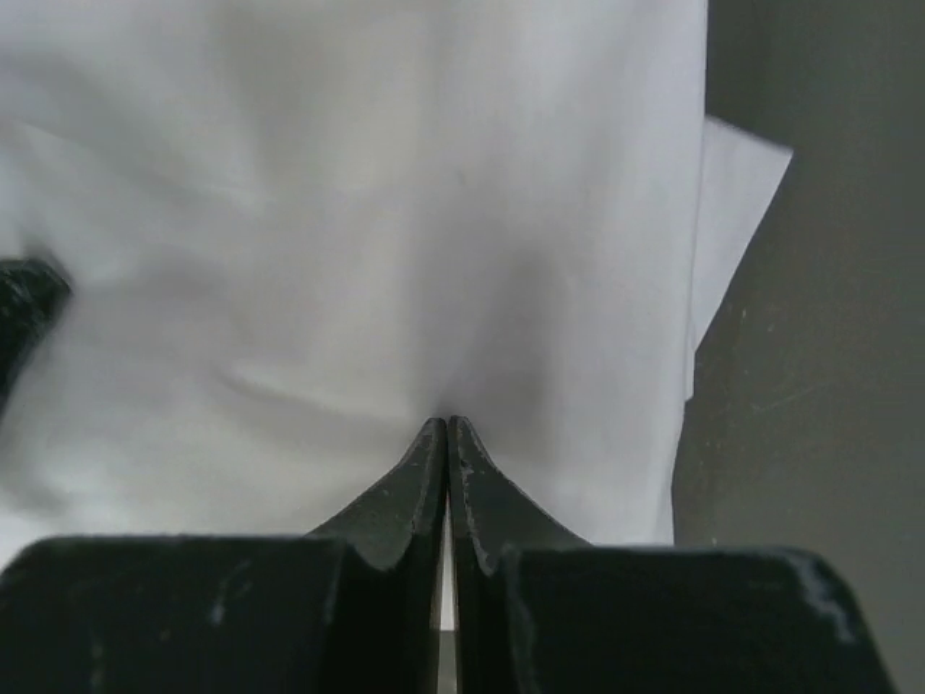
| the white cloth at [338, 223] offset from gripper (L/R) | Left by 2.7 centimetres |
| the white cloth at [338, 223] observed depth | 14.3 centimetres |
